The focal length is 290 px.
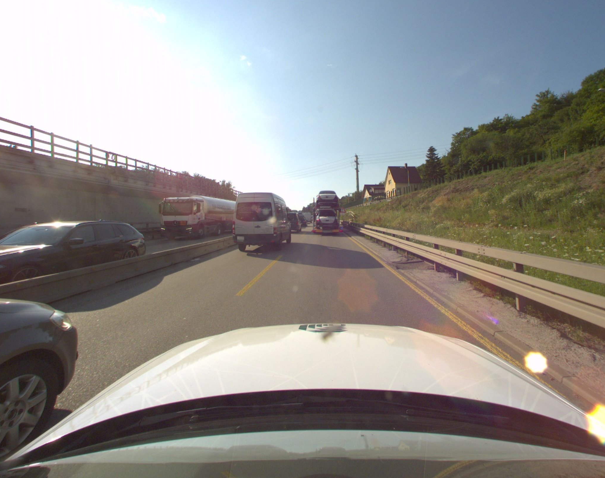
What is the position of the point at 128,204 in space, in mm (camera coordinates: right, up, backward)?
(-14699, 2931, -25071)

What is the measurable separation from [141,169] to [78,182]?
6302mm

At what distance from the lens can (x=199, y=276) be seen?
25.9 feet

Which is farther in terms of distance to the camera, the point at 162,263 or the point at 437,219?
the point at 437,219

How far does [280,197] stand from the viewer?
14.6 m

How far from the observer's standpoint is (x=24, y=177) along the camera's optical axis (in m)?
15.8

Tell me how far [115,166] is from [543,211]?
28.5 meters

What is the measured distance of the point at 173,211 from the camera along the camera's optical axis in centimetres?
2054

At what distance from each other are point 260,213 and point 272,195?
1.08m

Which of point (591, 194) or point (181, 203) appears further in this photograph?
point (181, 203)

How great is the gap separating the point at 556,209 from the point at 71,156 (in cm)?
2787

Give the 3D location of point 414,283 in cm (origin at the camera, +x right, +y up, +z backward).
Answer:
(253, -99, -641)

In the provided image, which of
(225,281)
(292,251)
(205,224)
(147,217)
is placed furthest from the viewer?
(147,217)

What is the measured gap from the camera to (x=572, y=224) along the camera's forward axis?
12563 mm

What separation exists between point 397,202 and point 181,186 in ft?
91.4

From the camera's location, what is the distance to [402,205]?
37.4m

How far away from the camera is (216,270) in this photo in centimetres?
883

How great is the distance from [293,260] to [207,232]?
14.3 m

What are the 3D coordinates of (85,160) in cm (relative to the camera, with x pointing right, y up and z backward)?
(-1407, 506, -1913)

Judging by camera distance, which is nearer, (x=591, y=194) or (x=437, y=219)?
(x=591, y=194)

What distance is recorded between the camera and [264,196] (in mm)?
11925

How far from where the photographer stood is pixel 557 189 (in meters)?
15.5

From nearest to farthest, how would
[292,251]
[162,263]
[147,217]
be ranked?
1. [162,263]
2. [292,251]
3. [147,217]
